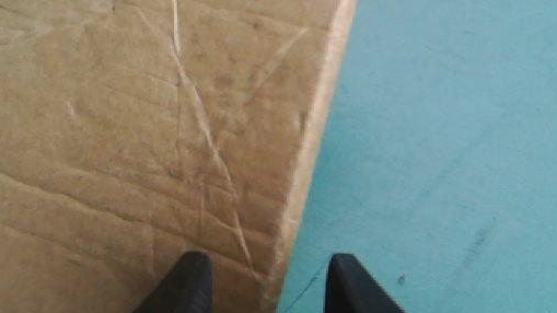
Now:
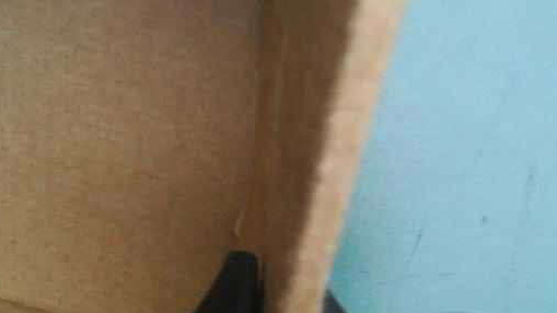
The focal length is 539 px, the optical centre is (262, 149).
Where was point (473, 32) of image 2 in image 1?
[476, 12]
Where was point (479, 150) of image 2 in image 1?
[426, 185]
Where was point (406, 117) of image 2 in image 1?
[343, 113]
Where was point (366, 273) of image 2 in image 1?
hidden
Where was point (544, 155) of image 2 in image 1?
[506, 213]
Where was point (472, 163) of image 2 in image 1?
[410, 200]
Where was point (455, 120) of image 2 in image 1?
[408, 136]
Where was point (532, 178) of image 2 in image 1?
[479, 239]
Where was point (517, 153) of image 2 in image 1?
[472, 202]
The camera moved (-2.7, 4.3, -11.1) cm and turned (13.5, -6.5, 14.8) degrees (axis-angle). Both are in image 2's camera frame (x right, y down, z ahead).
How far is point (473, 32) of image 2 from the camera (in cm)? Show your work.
In image 1: (476, 12)
Lens distortion: small
Without the rotation = (476, 12) rotated by (-13.5, 6.5, -14.8) degrees = (512, 80)
Disparity in y = 80 − 32 = 48 px
Pixels from centre = 80 − 149 = -69 px
Depth = (focal length × move down − pixels from centre × move ahead) / disparity = (539 × 4.3 − (-69) × (-11.1)) / 48 = (2317.7 − 765.9) / 48 = 1551.8 / 48 = 32.3 cm
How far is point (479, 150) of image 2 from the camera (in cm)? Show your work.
In image 1: (426, 185)
Lens distortion: small
Without the rotation = (426, 185) rotated by (-13.5, 6.5, -14.8) degrees = (524, 264)
Disparity in y = 264 − 150 = 114 px
Pixels from centre = 264 − 149 = 115 px
Depth = (focal length × move down − pixels from centre × move ahead) / disparity = (539 × 4.3 − 115 × (-11.1)) / 114 = (2317.7 − (-1276.5)) / 114 = 3594.2 / 114 = 31.5 cm
